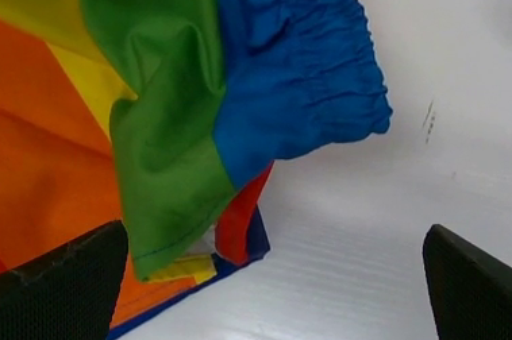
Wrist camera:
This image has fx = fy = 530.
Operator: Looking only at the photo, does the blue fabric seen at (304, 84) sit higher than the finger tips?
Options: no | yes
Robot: yes
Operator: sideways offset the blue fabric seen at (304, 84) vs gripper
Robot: right by 9 millimetres
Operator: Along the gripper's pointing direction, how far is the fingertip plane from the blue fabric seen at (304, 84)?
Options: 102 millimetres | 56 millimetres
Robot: 56 millimetres
